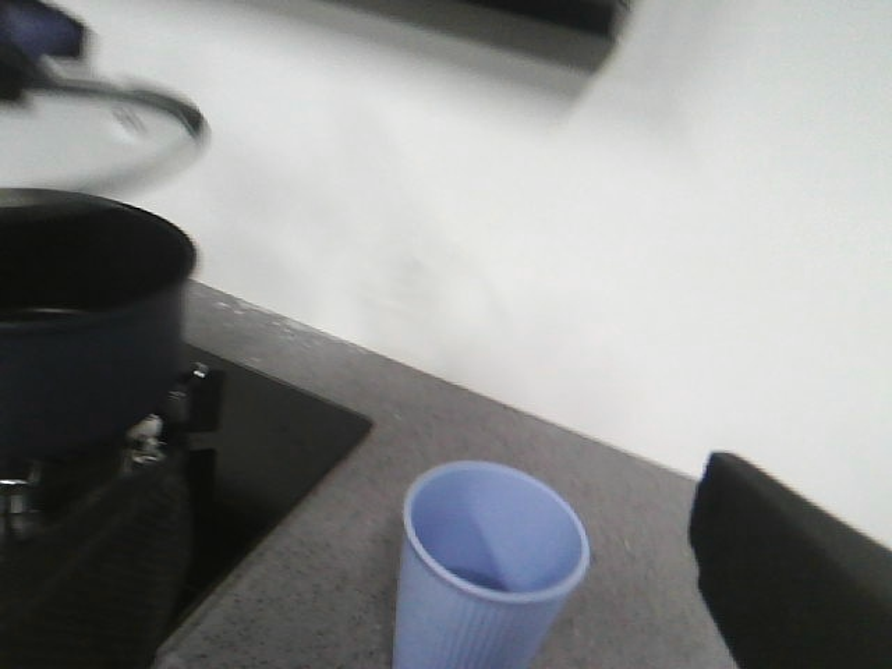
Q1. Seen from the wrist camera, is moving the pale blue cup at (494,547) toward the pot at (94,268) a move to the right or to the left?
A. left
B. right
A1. A. left

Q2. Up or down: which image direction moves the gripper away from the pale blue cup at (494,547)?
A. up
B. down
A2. A. up

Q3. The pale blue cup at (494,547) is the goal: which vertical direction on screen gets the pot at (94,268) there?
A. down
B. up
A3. A. down

